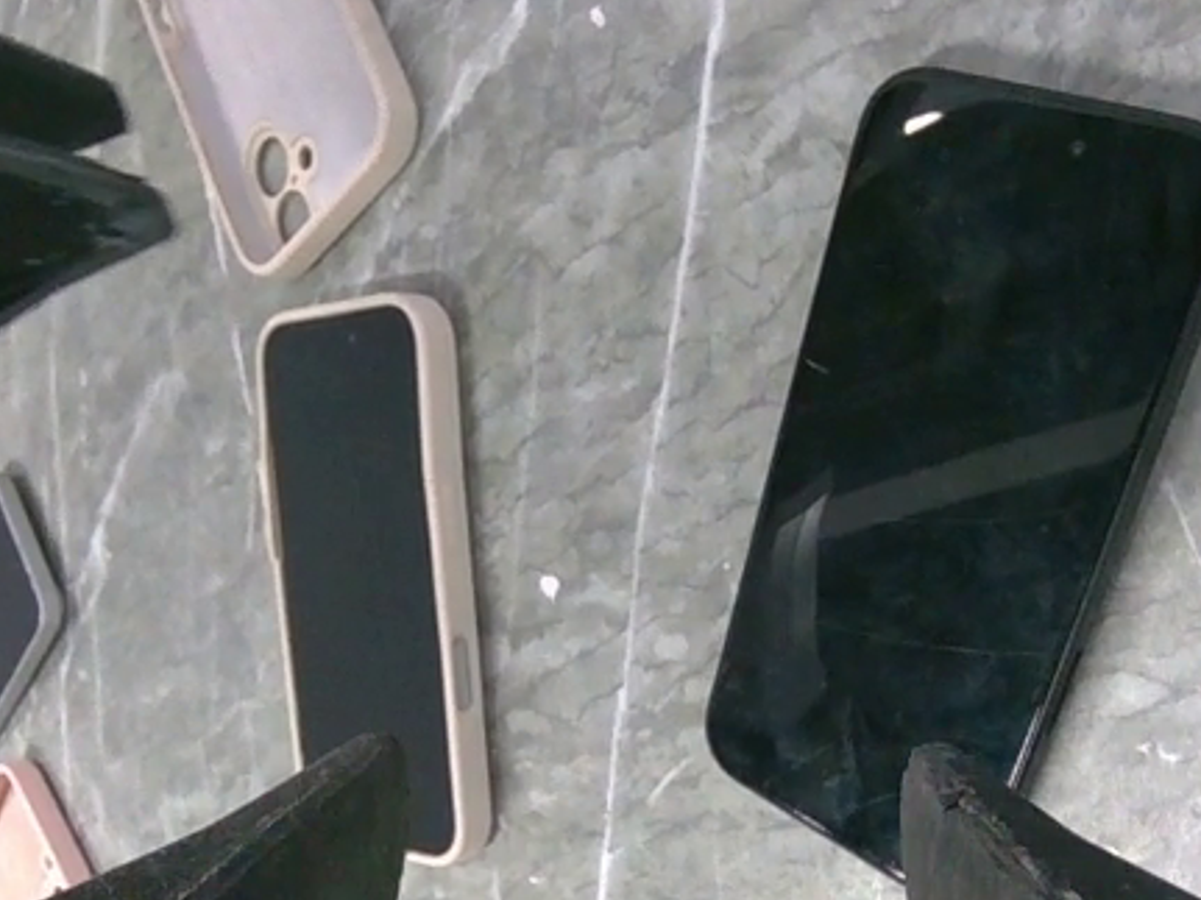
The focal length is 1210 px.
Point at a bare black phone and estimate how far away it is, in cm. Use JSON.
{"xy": [987, 450], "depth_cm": 21.6}
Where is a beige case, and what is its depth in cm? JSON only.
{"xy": [369, 575], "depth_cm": 32.5}
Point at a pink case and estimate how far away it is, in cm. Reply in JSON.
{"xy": [12, 851], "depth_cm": 52.4}
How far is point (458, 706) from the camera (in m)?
0.31
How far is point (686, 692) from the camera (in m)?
0.28
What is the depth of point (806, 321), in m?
0.23
